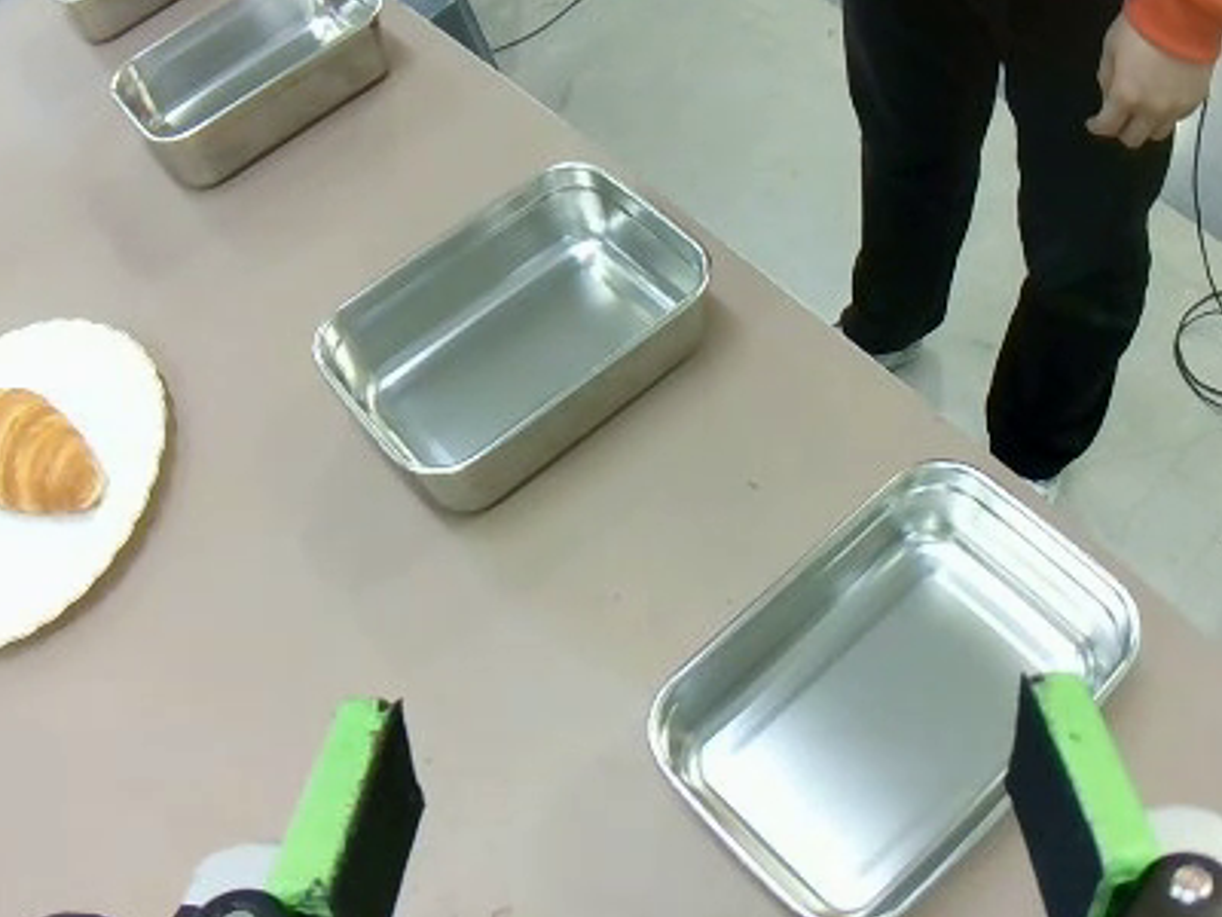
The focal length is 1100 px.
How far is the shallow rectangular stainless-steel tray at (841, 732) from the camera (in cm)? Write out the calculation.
Physical size ~ 18.4 cm
Edge pixels: (733, 850), (1053, 530)
Size in the image = sqrt((1053 - 733)**2 + (850 - 530)**2) = 453 px
Depth = focal length * physical size / size in the image = 1100 * 18.4 / 453 = 44.7 cm
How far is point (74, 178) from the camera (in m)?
0.72
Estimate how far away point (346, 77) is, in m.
0.70
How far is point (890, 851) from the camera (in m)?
0.42
